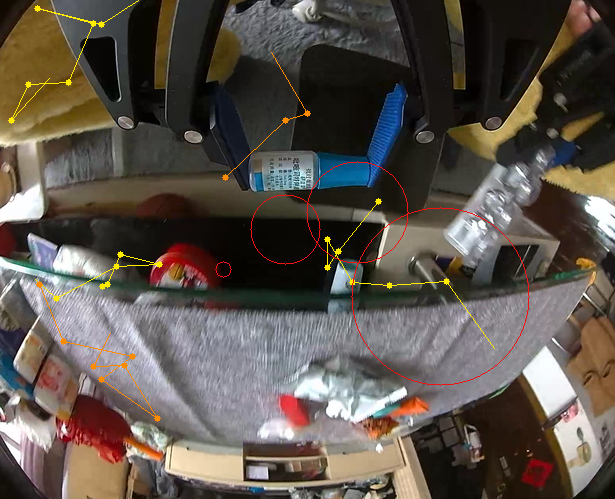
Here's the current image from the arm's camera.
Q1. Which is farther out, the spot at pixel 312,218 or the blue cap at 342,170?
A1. the spot at pixel 312,218

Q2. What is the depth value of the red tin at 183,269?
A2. approximately 296 mm

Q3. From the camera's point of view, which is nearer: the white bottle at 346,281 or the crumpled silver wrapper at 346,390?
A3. the crumpled silver wrapper

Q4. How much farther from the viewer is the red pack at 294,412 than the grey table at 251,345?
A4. approximately 51 mm

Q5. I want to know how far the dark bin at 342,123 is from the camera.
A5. approximately 248 mm

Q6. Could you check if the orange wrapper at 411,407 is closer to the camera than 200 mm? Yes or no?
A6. no

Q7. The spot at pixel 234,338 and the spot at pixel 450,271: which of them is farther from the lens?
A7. the spot at pixel 450,271

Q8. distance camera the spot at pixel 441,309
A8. approximately 190 mm

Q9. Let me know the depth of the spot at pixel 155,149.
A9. approximately 429 mm

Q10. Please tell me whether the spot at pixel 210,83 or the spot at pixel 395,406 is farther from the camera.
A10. the spot at pixel 395,406

